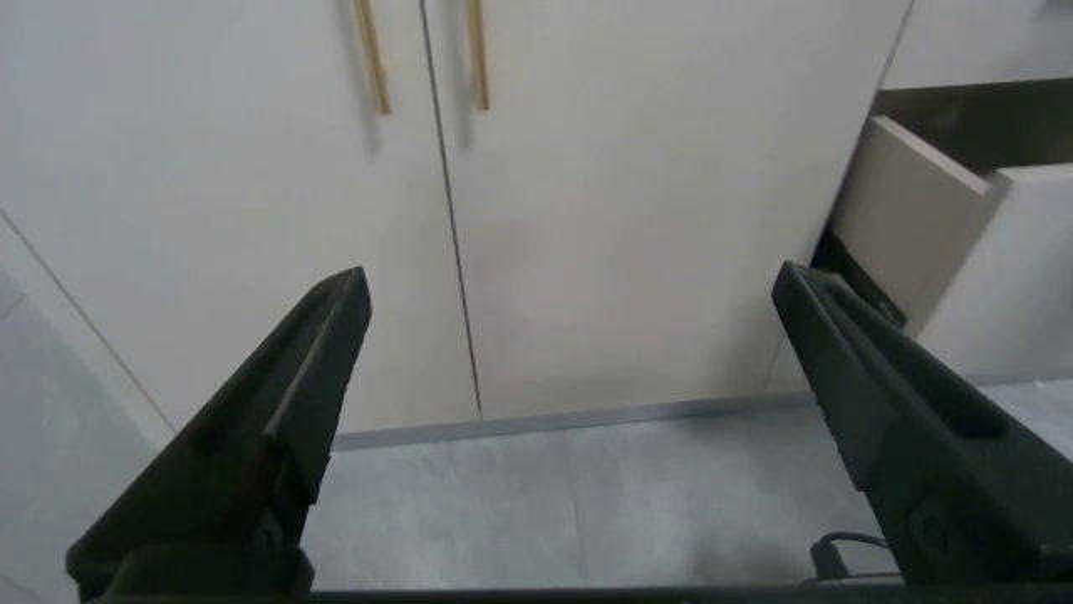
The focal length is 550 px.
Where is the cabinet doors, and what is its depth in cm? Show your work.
Position in the image: (636, 202)
Opposite edges: (456, 208), (829, 208)
Apparent size = 829 − 456 = 373 px
Real size ≈ 39.5 cm
Depth = focal length × real size ÷ apparent size = 550 × 39.5 ÷ 373 = 58.2 cm
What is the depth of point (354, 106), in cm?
44.4
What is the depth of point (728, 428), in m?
0.87
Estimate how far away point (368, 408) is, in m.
0.70
